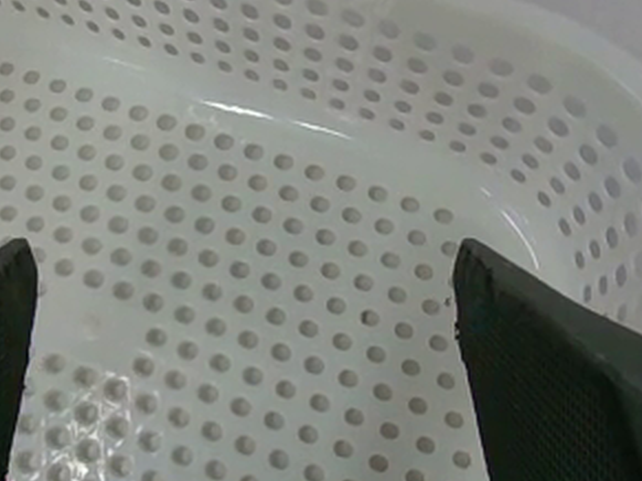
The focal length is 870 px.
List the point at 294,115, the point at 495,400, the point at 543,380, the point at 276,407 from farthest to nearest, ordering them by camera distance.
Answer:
1. the point at 294,115
2. the point at 276,407
3. the point at 495,400
4. the point at 543,380

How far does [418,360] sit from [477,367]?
155 mm

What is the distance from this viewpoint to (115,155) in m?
0.316

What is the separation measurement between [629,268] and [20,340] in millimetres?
176

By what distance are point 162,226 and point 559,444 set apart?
222 millimetres

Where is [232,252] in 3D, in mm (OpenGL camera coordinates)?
(-31, -4, -305)

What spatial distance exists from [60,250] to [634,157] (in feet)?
0.633

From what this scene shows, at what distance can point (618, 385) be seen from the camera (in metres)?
0.090

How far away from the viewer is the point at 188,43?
303 mm

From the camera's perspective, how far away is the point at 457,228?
30.4 cm

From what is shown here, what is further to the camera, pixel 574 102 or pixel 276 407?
pixel 276 407

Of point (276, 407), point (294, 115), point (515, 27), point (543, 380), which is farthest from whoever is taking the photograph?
point (294, 115)

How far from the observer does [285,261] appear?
303 millimetres

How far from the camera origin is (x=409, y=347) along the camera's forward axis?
0.294 meters

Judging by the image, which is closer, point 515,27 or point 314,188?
point 515,27

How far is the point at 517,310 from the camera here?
4.63 inches

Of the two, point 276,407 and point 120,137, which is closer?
point 276,407

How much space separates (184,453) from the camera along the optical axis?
0.287 metres

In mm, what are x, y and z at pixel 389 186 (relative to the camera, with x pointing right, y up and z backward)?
(24, 20, -309)

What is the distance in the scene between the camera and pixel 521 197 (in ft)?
0.969

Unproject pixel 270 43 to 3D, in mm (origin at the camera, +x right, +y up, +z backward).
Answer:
(-17, 66, -285)

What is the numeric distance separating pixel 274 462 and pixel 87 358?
0.238 ft

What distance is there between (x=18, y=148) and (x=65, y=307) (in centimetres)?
6.5
